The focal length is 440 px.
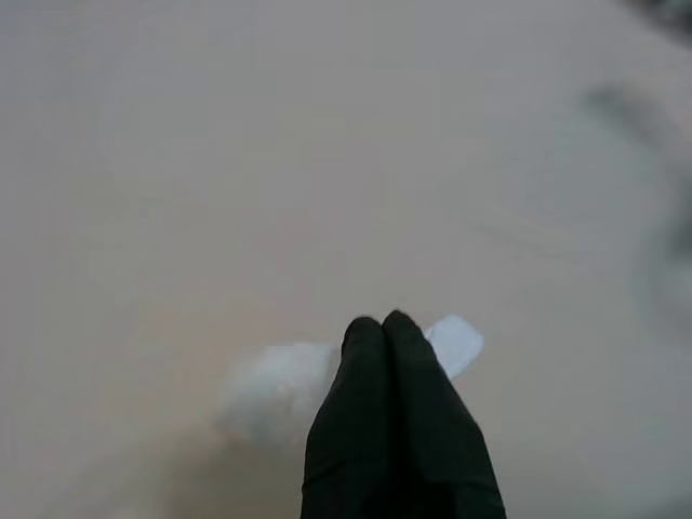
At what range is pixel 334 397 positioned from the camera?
72 mm

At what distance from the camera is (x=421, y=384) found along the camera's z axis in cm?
7.2

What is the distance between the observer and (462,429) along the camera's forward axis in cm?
6.6

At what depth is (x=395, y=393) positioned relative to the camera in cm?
7.3
